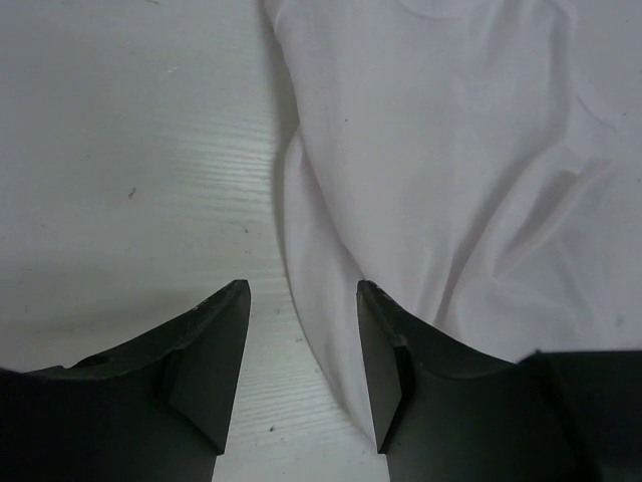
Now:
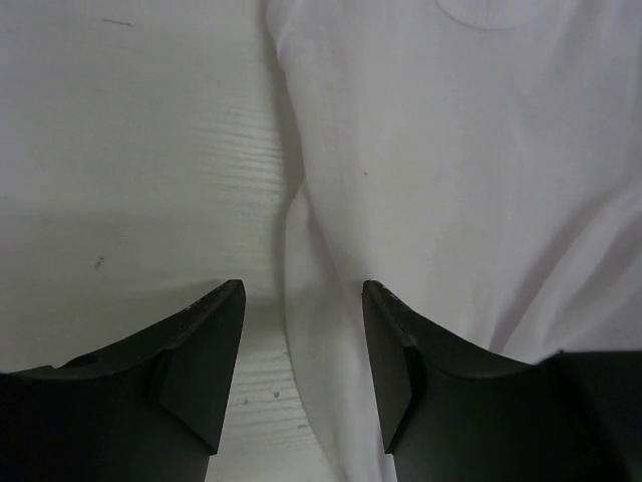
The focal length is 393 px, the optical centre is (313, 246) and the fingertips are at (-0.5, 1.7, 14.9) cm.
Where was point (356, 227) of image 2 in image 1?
[340, 167]
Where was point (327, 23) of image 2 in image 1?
[314, 7]
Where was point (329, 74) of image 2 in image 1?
[317, 44]
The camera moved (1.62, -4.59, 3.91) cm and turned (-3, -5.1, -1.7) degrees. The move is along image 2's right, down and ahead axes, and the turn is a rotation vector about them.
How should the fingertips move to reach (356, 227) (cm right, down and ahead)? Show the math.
Match in image 1: (340, 167)
Lens distortion: small
Corrected for the turn = (340, 167) rotated by (3, 5.1, 1.7) degrees = (379, 146)
Shift in y = 146 - 227 = -81 px
Pixels from centre = 146 - 246 = -100 px
Depth = (focal length * move down - pixels from centre * move ahead) / shift = (393 * (-4.59) - (-100) * 3.91) / (-81) = (-1803.87 - (-391)) / (-81) = -1412.87 / (-81) = 17.4 cm
Right of the camera = (x - centre x) * depth / focal length = (356 - 313) * 17.4 / 393 = 1.9 cm
Down from the camera = (y - centre y) * depth / focal length = (227 - 246) * 17.4 / 393 = -0.8 cm
From the fingertips = (right, down, depth) - fingertips = (1.9, -0.8, 17.4) - (-0.5, 1.7, 14.9) = (2.4, -2.5, 2.5) cm
Is that point where the fingertips would close? no
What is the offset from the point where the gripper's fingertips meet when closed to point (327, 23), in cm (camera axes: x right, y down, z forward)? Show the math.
Match in image 1: (314, 7)
Lens distortion: small
Corrected for the turn = (314, 7) rotated by (3, 5.1, 1.7) degrees = (357, -23)
Shift in y = -23 - 23 = -46 px
Pixels from centre = -23 - 246 = -269 px
Depth = (focal length * move down - pixels from centre * move ahead) / shift = (393 * (-4.59) - (-269) * 3.91) / (-46) = (-1803.87 - (-1051.79)) / (-46) = -752.08 / (-46) = 16.3 cm
Right of the camera: about 0.6 cm
Down from the camera: about -9.4 cm
From the fingertips = (right, down, depth) - fingertips = (0.6, -9.4, 16.3) - (-0.5, 1.7, 14.9) = (1.1, -11.1, 1.4) cm
Is that point where the fingertips would close? no
